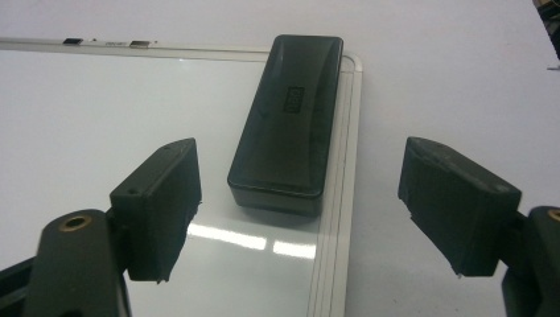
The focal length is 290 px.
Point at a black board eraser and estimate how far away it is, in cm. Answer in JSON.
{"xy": [276, 175], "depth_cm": 14.8}
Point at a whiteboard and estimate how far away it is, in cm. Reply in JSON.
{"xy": [103, 99], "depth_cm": 23.4}
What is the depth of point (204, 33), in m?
0.279
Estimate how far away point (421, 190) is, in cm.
8.9
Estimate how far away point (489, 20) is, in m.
0.254
